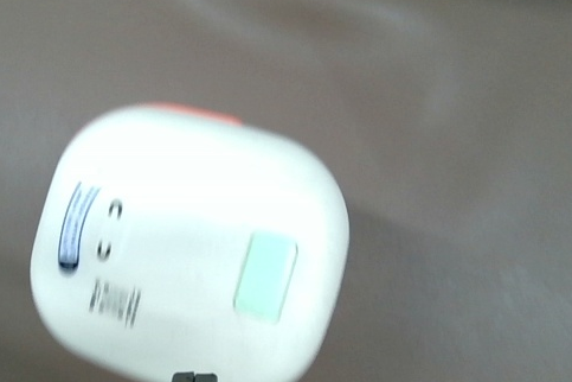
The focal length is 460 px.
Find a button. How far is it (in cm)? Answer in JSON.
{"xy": [264, 279], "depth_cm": 25.6}
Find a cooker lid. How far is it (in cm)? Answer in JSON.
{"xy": [187, 266], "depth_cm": 26.1}
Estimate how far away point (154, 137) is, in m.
0.273
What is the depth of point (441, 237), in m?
0.408
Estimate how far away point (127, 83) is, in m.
0.476
